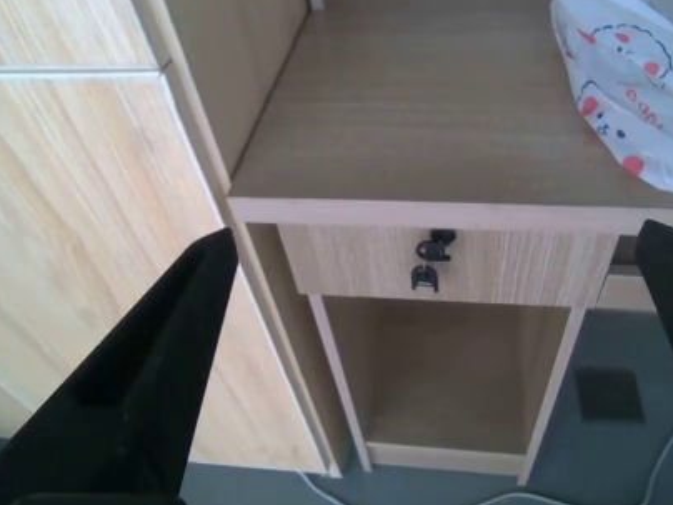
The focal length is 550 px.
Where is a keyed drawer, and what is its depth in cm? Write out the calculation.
Position in the image: (510, 267)
Endpoints: (289, 258), (605, 271)
Size in the image = sqrt((605 - 289)^2 + (271 - 258)^2) = 316 px
True size ≈ 28.8 cm
Depth = focal length * true size / size in the image = 550 * 28.8 / 316 = 50.1 cm
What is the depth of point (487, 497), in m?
0.970
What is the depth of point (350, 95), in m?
0.524
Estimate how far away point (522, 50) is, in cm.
55.8
